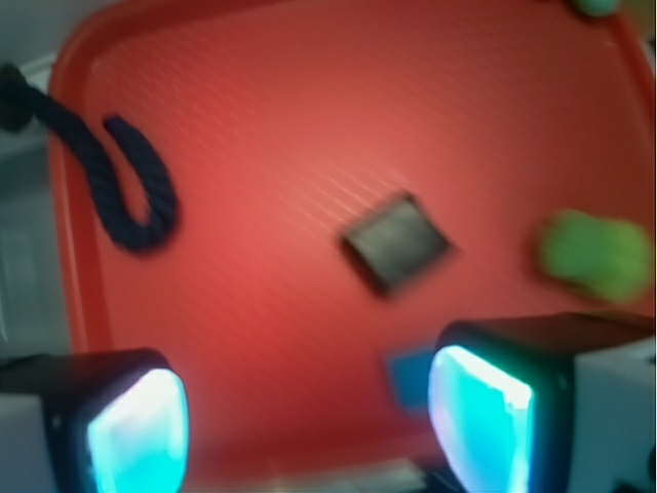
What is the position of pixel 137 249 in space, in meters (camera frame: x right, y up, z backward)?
(-0.108, 0.001, -0.206)

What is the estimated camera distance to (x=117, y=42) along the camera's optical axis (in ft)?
0.713

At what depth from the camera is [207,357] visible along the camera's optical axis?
20.4 centimetres

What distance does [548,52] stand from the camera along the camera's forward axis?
8.00 inches

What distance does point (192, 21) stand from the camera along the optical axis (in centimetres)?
21.6

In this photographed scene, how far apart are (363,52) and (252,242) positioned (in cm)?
13.9

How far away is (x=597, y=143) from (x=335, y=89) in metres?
0.171

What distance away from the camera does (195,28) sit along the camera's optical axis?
21.6 cm

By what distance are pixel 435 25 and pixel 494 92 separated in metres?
0.058

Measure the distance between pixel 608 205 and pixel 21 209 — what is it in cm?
39.5

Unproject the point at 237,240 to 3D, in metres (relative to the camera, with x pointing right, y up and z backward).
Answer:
(-0.045, 0.006, -0.207)

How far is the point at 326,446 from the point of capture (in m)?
0.192

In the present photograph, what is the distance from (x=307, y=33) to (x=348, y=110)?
0.194 ft

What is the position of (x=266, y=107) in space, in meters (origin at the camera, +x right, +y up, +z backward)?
(-0.029, 0.091, -0.211)

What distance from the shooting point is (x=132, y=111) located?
8.46 inches

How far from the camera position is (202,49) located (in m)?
0.215

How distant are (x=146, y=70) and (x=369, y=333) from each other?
0.729 feet

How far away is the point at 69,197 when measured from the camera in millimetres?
199
